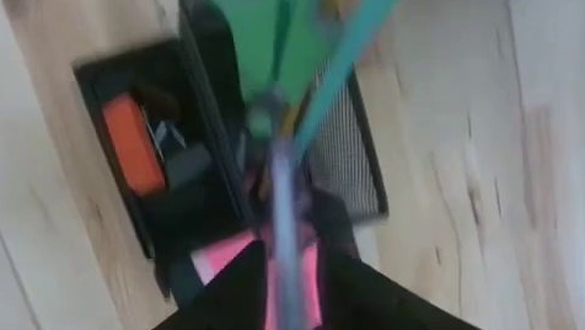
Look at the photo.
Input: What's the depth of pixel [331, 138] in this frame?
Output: 6.5in
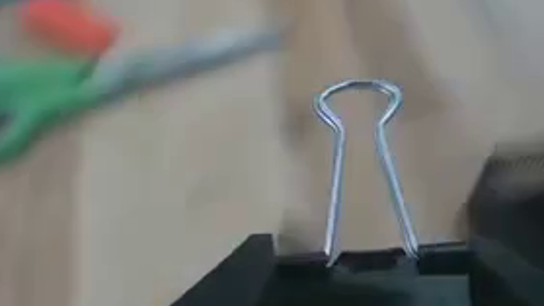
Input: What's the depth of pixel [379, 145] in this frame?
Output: 10.9in
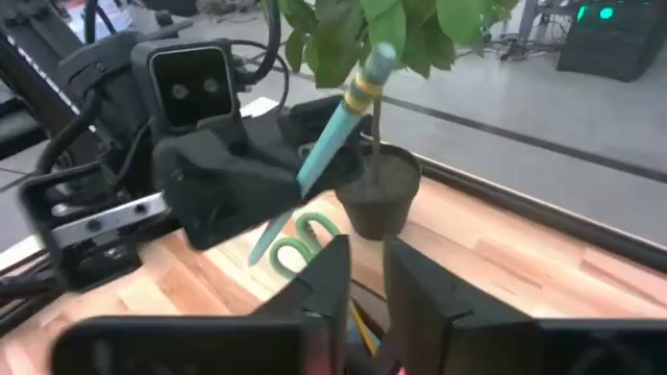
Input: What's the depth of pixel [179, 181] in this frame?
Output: 6.4in
